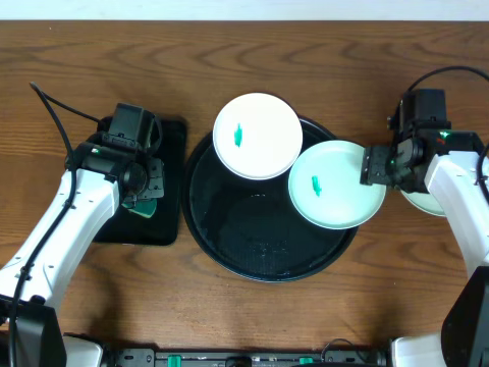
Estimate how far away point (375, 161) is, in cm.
77.1
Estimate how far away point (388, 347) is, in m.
0.698
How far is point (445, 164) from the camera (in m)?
0.553
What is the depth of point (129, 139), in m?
0.629
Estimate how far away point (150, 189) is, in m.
0.748
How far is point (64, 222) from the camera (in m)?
0.492
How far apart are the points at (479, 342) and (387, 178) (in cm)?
36.9
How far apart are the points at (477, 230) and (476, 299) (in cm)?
8.0
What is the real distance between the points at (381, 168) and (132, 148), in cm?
41.3
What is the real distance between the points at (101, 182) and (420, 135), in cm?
41.2
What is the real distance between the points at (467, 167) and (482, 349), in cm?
21.0
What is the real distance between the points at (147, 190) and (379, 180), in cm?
38.1
